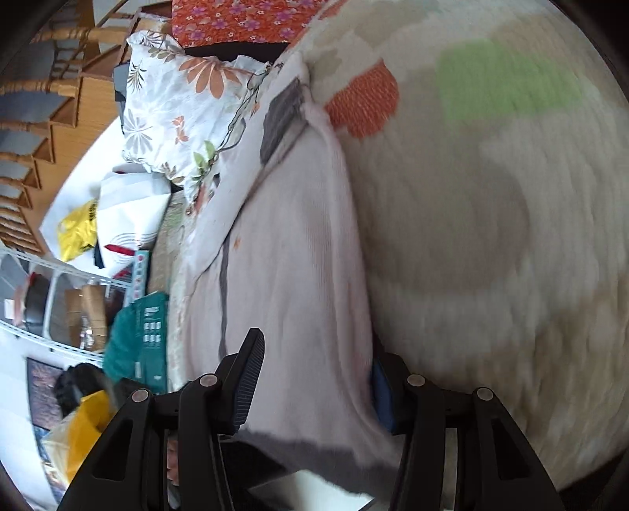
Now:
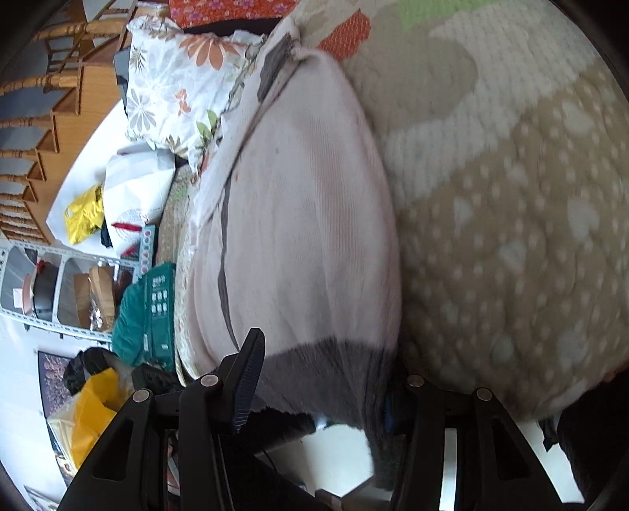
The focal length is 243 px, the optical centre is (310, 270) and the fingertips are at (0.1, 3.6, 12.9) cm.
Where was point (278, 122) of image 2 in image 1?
[282, 199]
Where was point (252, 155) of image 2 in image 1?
[254, 228]
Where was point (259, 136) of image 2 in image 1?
[261, 207]
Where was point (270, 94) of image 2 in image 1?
[274, 156]
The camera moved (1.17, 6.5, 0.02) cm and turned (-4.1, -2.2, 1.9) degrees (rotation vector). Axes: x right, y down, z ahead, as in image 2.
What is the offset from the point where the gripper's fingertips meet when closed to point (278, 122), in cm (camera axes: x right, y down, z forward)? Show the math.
Same point in image 1: (282, 199)
Lens distortion: too large to triangulate
Depth by eye ≈ 19.3 cm
Right of the camera ≈ -3.0 cm
Down from the camera ≈ -13.8 cm
Offset = (right, down, depth) - fingertips = (-3.0, -13.8, 19.3) - (0.1, 3.6, 12.9) = (-3.1, -17.4, 6.4) cm
Is that point where the fingertips would close? no
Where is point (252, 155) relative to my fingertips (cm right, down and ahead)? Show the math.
Same point in image 1: (254, 228)
Lens distortion: too large to triangulate
Depth by eye ≈ 23.4 cm
Right of the camera ≈ -6.2 cm
Down from the camera ≈ -12.4 cm
Offset = (right, down, depth) - fingertips = (-6.2, -12.4, 23.4) - (0.1, 3.6, 12.9) = (-6.3, -16.0, 10.5) cm
Is that point where the fingertips would close? no
